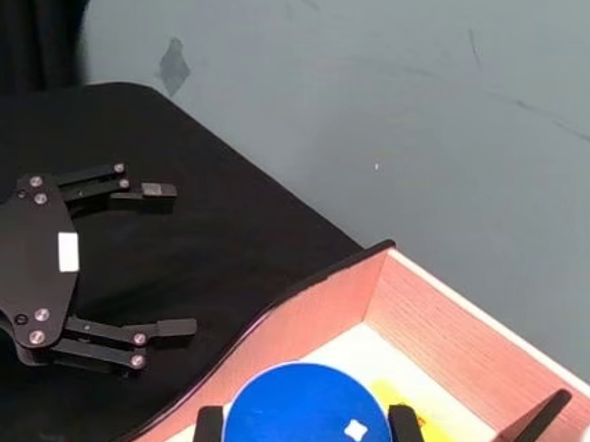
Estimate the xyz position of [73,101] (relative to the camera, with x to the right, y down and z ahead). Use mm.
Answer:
(-277, -149, 679)

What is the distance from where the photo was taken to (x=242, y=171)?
60.3 cm

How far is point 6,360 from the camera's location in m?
0.347

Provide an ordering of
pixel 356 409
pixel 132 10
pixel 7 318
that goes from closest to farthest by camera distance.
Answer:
pixel 356 409
pixel 7 318
pixel 132 10

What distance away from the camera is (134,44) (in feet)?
2.479

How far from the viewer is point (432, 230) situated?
46.6 centimetres

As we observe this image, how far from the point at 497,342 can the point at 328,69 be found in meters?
0.326

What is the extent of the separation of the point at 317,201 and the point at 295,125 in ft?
0.264

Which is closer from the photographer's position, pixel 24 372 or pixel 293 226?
pixel 24 372

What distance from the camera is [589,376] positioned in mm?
395

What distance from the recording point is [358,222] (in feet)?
1.736

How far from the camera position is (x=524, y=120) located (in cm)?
38.1

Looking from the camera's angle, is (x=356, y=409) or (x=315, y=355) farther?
(x=315, y=355)

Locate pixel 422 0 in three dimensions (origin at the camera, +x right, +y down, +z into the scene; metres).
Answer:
(0.095, -0.164, 0.415)

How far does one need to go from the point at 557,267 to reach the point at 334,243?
0.203 m

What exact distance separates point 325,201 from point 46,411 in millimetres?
329

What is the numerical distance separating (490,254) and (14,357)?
0.356 metres

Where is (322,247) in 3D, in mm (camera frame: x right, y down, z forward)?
(26, 25, 518)

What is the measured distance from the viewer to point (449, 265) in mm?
462

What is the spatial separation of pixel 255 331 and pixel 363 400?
0.304 feet

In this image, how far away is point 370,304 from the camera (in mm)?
307

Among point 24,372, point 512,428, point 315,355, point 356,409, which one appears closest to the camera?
point 356,409

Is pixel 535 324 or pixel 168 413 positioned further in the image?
pixel 535 324
